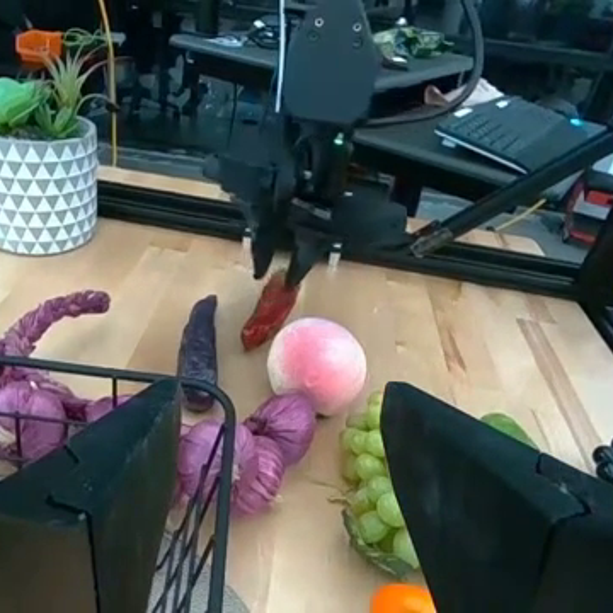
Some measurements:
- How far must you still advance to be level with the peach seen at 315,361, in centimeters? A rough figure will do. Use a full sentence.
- The peach seen at 315,361 lies ahead of the gripper tips, along the gripper axis, by 28 centimeters.
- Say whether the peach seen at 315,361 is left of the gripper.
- Nope
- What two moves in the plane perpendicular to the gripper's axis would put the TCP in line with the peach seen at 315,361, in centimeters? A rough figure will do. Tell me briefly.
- Go 5 centimeters to the right and 12 centimeters down.
